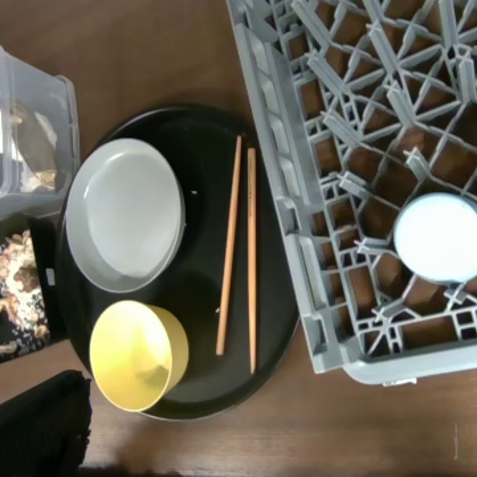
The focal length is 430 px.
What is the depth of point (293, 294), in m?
0.445
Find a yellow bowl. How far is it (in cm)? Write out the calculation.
Position in the image: (139, 339)
Endpoints: (139, 302), (139, 410)
Apparent size = 410 - 302 = 108 px
True size ≈ 11.7 cm
Distance from the camera = focal length * true size / apparent size = 430 * 11.7 / 108 = 46.6 cm
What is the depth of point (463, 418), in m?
0.377
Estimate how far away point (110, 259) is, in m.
0.549
